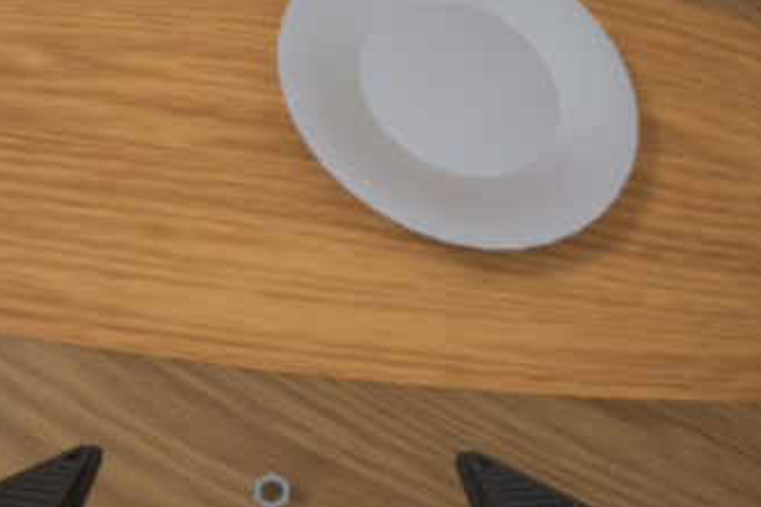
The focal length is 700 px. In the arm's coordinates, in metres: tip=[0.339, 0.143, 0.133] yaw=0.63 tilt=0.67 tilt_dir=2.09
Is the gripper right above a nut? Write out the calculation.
Nut: pixel (279, 483)
Spot straight below the gripper: (256, 478)
Gap right in the image ≈ 0.008 m
Gap up in the image ≈ -0.002 m
Image right, in the arm's axes = (cos(yaw), sin(yaw)) = (cos(0.63), sin(0.63)) = (0.808, 0.589)
Image up, in the arm's axes = (-sin(yaw), cos(yaw)) = (-0.589, 0.808)
Move = gap right * image right + gap up * image up = 0.008 * (0.808, 0.589) + (-0.002) * (-0.589, 0.808) = (0.008, 0.003) m
New position = tip + move = (0.339, 0.143) + (0.008, 0.003) = (0.347, 0.146) m
Distance to move = sqrt(0.008^2 + 0.003^2) = 0.009 m
Lined up (within 0.02 m)? 0.009 < 0.02, so yes
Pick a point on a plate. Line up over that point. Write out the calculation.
Plate: pixel (458, 90)
Spot straight below the gripper: (256, 478)
Gap right in the image ≈ 0.093 m
Gap up in the image ≈ 0.182 m
Image right, in the arm's axes = (cos(yaw), sin(yaw)) = (cos(0.63), sin(0.63)) = (0.808, 0.589)
Image up, in the arm's axes = (-sin(yaw), cos(yaw)) = (-0.589, 0.808)
Move = gap right * image right + gap up * image up = 0.093 * (0.808, 0.589) + 0.182 * (-0.589, 0.808) = (-0.032, 0.202) m
New position = tip + move = (0.339, 0.143) + (-0.032, 0.202) = (0.307, 0.345) m
Distance to move = sqrt((-0.032)^2 + 0.202^2) = 0.205 m
Lined up before the move (within 0.02 m)? 0.205 >= 0.02, so no
